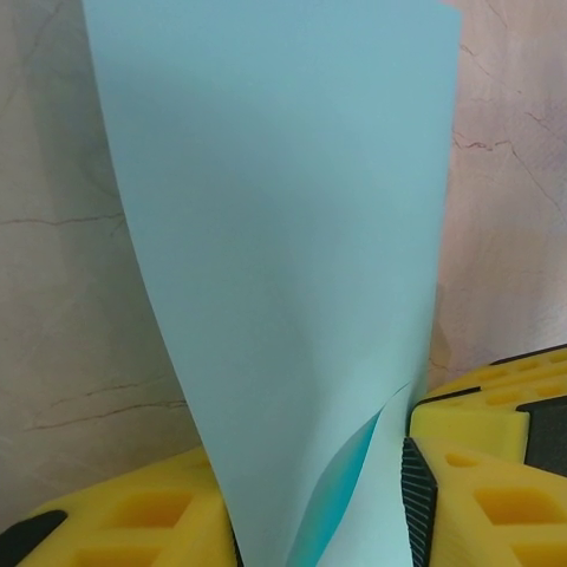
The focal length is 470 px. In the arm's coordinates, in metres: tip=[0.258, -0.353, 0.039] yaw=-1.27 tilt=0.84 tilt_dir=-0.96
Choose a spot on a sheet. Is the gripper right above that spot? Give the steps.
Sheet: at (277, 236)
Going straight down, the gripper lands at: (307, 447)
Offset right in the image ≈ 0.001 m
Offset up in the image ≈ 0.044 m
Image right, in the arm's axes = (cos(yaw), sin(yaw)) = (cos(-1.27), sin(-1.27)) = (0.296, -0.955)
Image up, in the arm's axes = (-sin(yaw), cos(yaw)) = (0.955, 0.296)
Move = offset right × image right + offset up × image up = 0.001 × (0.296, -0.955) + 0.044 × (0.955, 0.296) = (0.042, 0.012) m
New position = tip + move = (0.258, -0.353) + (0.042, 0.012) = (0.300, -0.341) m
Distance to move = √(0.042² + 0.012²) = 0.044 m
Lined up (within 0.02 m)? 0.044 ≥ 0.02, so no
